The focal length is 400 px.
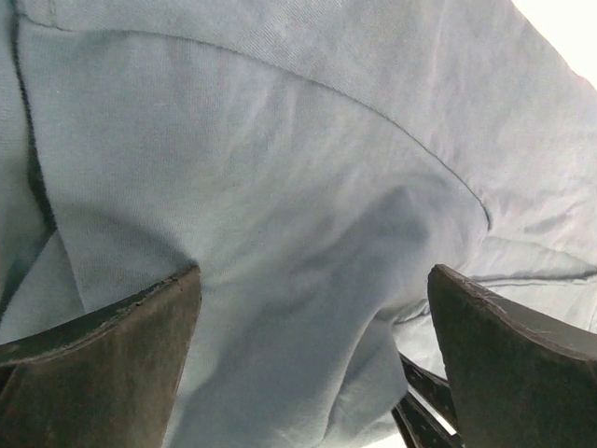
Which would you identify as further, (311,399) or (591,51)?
(591,51)

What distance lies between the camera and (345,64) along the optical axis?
15.6 centimetres

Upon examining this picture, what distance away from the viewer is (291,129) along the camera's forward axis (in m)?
0.149

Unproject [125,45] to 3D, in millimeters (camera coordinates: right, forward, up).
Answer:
(-47, 111, 49)

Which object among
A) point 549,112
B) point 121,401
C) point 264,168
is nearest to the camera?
point 121,401

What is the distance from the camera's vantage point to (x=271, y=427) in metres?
0.177

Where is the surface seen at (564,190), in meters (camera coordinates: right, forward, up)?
(0.222, 0.323, 0.028)

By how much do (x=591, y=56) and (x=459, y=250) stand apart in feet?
0.631

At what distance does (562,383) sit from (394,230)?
133 millimetres

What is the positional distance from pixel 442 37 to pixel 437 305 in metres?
0.129

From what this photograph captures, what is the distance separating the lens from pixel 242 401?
0.174 metres

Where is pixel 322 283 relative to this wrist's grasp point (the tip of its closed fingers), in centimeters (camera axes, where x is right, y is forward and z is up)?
(0.7, 3.6, -0.8)

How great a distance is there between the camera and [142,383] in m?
0.104

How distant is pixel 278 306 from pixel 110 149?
95mm

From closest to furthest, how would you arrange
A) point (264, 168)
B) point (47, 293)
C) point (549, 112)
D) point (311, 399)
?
1. point (47, 293)
2. point (264, 168)
3. point (311, 399)
4. point (549, 112)

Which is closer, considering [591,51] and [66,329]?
[66,329]

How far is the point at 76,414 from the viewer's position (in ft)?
0.250

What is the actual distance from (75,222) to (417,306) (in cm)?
18.3

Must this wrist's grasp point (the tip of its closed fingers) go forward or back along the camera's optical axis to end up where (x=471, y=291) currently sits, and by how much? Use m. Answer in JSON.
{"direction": "back", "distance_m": 0.040}

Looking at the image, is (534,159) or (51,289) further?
(534,159)

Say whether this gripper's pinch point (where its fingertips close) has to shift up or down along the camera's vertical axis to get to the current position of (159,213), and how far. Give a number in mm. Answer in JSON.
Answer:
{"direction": "up", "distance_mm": 23}

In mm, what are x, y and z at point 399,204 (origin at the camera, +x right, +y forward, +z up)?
(51, 199, 10)

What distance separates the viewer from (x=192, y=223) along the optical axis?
0.456ft

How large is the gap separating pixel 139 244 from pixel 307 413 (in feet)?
0.357

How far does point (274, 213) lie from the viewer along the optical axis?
0.160 meters

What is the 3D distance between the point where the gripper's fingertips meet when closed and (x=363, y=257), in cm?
5.0

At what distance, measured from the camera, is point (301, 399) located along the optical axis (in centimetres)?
18.0
